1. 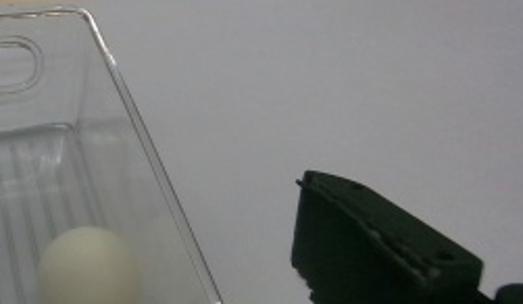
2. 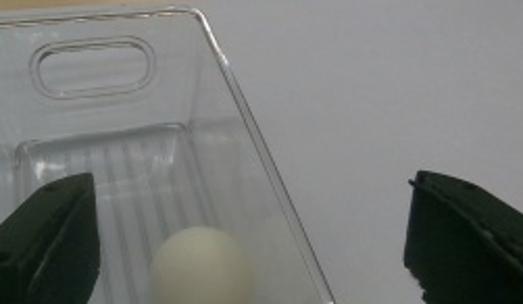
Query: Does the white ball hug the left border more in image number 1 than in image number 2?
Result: Yes.
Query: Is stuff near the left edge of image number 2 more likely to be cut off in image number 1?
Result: Yes.
